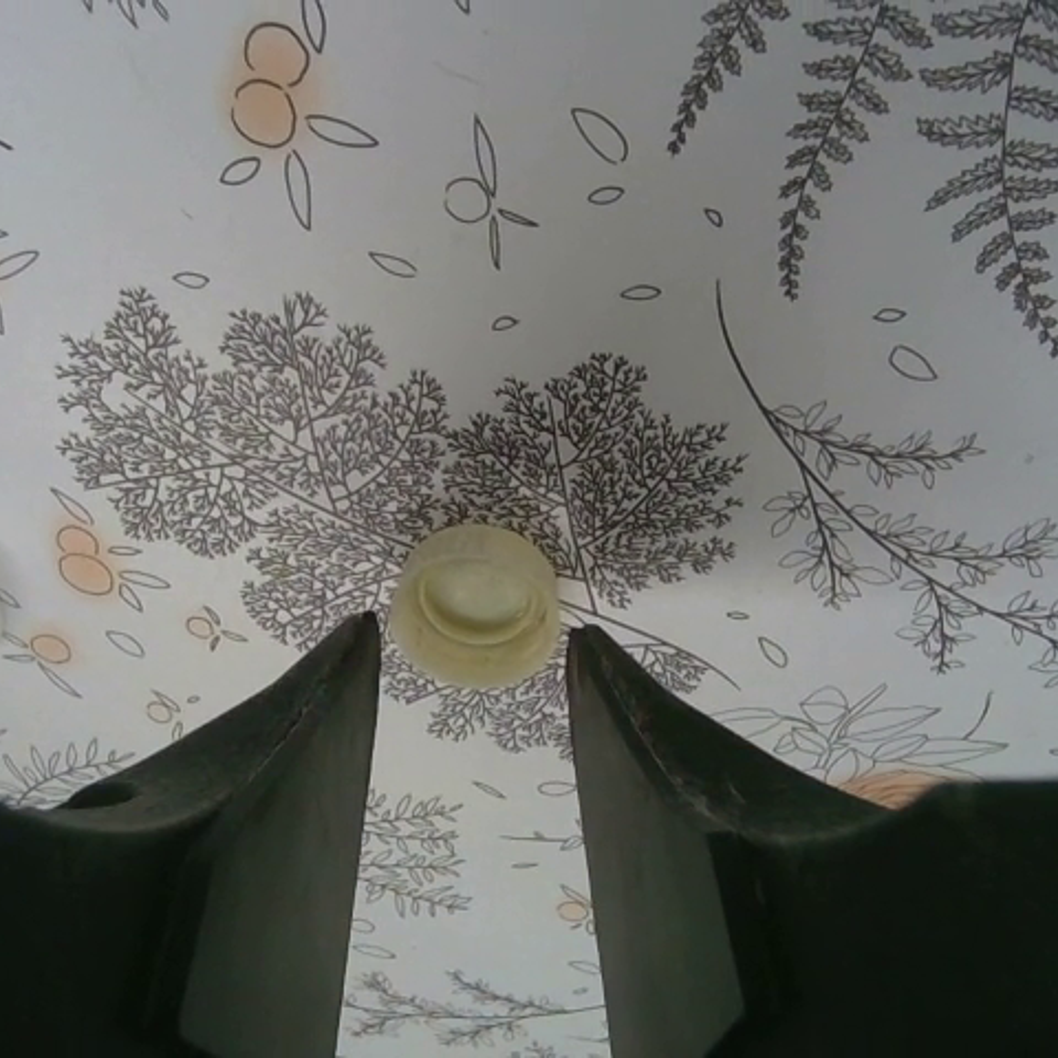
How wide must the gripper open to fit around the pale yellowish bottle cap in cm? 3.0 centimeters.
